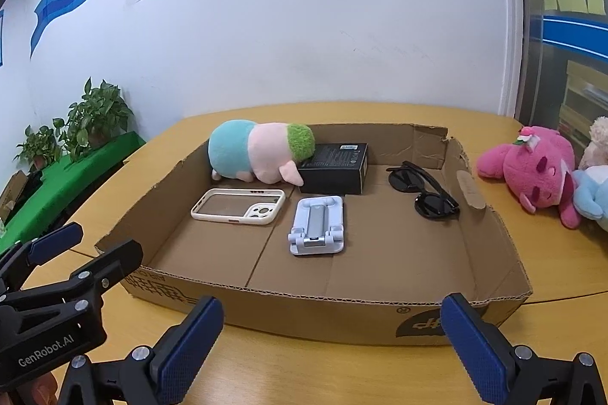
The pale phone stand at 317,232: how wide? Something like 64 mm.
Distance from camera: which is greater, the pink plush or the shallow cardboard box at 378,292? That would be the pink plush.
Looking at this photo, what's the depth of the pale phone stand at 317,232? About 312 mm from the camera.
